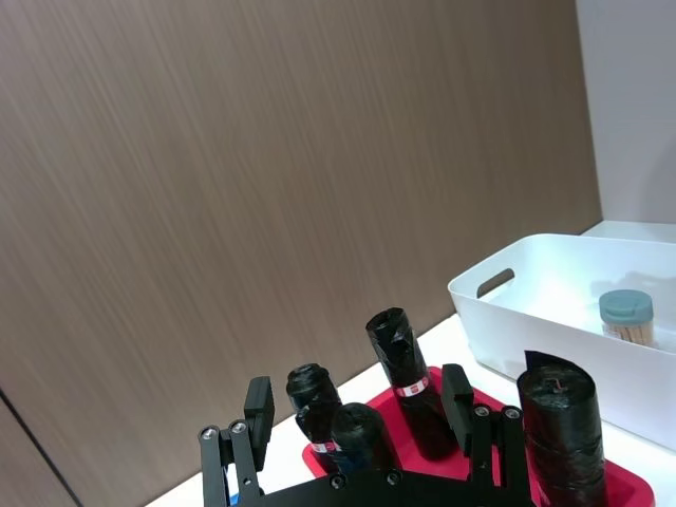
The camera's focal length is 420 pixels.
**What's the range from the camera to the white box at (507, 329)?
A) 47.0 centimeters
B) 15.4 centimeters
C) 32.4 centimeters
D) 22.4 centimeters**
A

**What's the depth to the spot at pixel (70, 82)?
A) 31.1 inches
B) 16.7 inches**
B

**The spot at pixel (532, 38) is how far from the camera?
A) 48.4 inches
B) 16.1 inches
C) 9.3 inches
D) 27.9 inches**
D

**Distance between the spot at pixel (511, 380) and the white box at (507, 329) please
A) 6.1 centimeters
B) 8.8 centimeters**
B

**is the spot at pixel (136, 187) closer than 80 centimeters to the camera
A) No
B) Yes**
B

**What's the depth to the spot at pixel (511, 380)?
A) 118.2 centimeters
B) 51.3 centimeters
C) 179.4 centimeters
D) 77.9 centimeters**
B

